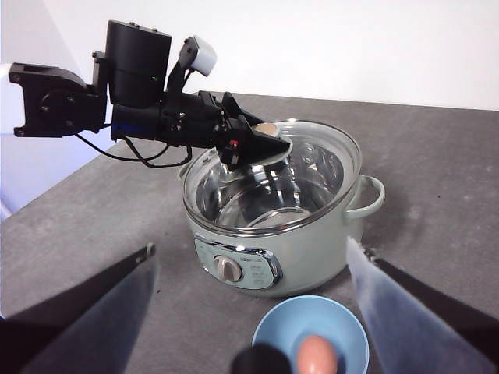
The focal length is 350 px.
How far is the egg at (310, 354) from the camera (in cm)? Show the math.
Real span ≈ 4.2 cm
Opposite edges: (296, 354), (335, 354)
Span in pixels = 335 - 296 = 39 px
Depth = focal length · real span / span in pixels = 350 · 4.2 / 39 = 37.7 cm
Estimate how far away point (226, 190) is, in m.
0.566
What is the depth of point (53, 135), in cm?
34.0
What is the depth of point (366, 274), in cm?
11.5
